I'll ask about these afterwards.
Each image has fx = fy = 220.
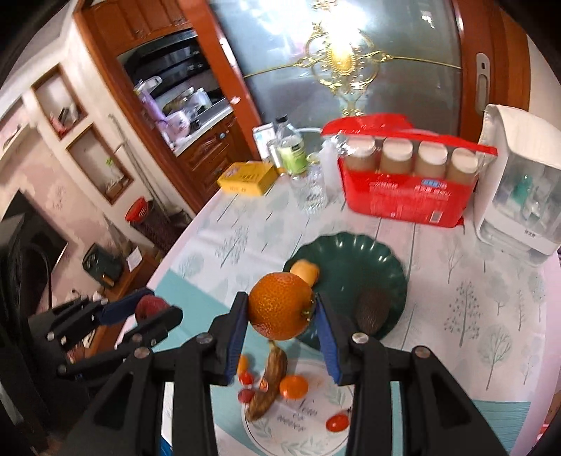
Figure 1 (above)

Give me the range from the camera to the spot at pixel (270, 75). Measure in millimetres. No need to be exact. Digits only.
486
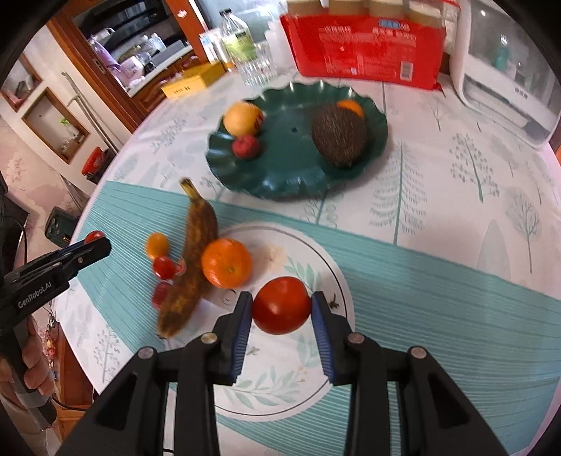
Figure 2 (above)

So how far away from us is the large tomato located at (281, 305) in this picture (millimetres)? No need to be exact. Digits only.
113
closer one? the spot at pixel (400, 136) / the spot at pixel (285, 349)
spot at pixel (285, 349)
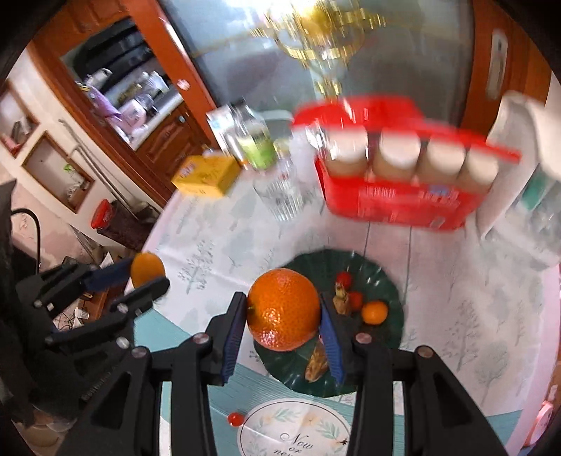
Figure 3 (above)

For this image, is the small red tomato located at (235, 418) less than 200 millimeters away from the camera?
no
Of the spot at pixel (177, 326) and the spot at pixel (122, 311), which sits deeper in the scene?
spot at pixel (177, 326)
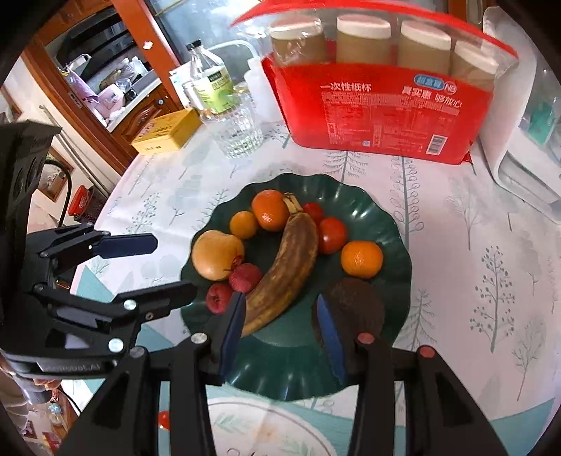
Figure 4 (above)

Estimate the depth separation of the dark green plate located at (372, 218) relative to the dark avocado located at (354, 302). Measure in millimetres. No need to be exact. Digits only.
65
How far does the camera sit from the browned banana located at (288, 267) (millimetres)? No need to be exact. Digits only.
184
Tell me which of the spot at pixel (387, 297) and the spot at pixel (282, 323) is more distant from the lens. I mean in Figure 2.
spot at pixel (387, 297)
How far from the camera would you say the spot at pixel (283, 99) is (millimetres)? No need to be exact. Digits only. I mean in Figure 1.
546
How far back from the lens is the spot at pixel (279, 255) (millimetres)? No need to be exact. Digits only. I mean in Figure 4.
194
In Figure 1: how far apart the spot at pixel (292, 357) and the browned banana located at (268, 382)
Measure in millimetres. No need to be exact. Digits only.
67
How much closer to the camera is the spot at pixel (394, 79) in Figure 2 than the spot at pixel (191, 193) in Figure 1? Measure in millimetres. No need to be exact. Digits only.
1074
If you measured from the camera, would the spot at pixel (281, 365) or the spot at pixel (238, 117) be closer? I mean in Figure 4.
spot at pixel (281, 365)
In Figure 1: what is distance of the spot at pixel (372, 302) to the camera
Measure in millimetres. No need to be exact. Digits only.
302
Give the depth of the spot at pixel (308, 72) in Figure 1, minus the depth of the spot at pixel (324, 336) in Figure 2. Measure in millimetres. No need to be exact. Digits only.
350
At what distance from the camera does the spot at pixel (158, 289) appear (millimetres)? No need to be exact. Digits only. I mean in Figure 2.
197
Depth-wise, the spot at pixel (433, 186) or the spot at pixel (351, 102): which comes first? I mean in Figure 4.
spot at pixel (351, 102)
